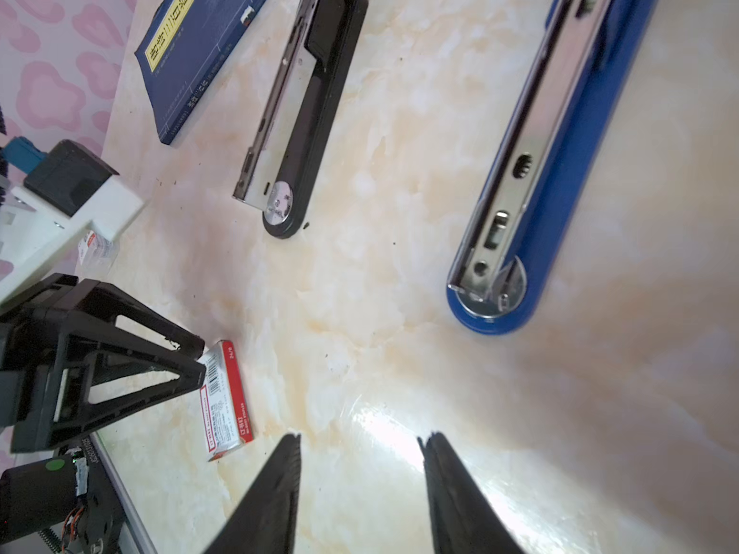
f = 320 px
Operator: If the camera swivels sideways, in which direction, left or right, is the box at x=227, y=424 lost before it is ever centred? Format: JSON
Robot: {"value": "right"}
Operator: Viewing the camera frame correctly, on which side of the gripper is the blue-based stapler, left or right? Format: JSON
Robot: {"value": "right"}
Operator: Left or right: which direction should I push the blue-based stapler to close its gap with the photo's centre line? Format: JSON
Robot: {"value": "left"}
